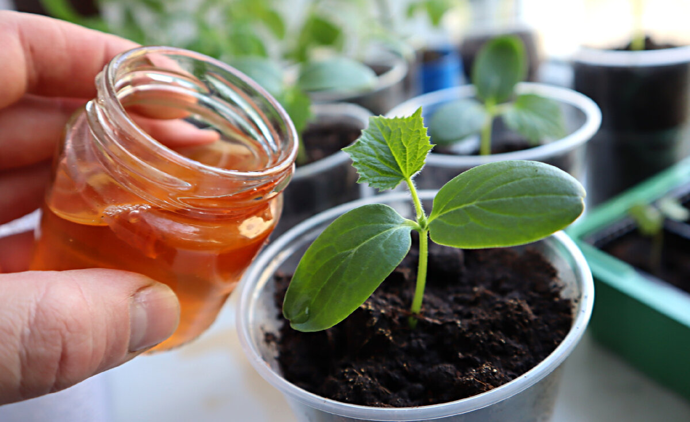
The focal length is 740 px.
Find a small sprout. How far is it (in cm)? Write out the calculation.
Position in the image: (448, 220)
Opposite edges: (287, 291), (556, 168)
Size in pixels = √((556 - 287)² + (291 - 168)²) = 296 px
Physical size ≈ 7.6 cm
Depth = focal length · physical size / size in pixels = 740 · 7.6 / 296 = 19.0 cm
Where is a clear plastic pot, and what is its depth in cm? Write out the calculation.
Position in the image: (544, 152)
Opposite edges: (389, 115), (598, 128)
Size in pixels = √((598 - 389)² + (128 - 115)²) = 209 px
Physical size ≈ 8.8 cm
Depth = focal length · physical size / size in pixels = 740 · 8.8 / 209 = 31.2 cm
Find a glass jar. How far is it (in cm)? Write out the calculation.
Position in the image: (169, 179)
Opposite edges: (116, 281), (225, 65)
Size in pixels = √((225 - 116)² + (281 - 65)²) = 242 px
Physical size ≈ 6.8 cm
Depth = focal length · physical size / size in pixels = 740 · 6.8 / 242 = 20.8 cm
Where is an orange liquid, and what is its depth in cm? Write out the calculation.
Position in the image: (151, 242)
Opposite edges: (43, 215), (246, 266)
Size in pixels = √((246 - 43)² + (266 - 215)²) = 209 px
Physical size ≈ 5.8 cm
Depth = focal length · physical size / size in pixels = 740 · 5.8 / 209 = 20.5 cm
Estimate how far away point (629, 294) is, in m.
0.258
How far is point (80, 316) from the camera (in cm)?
18.8
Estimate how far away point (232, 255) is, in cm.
20.8
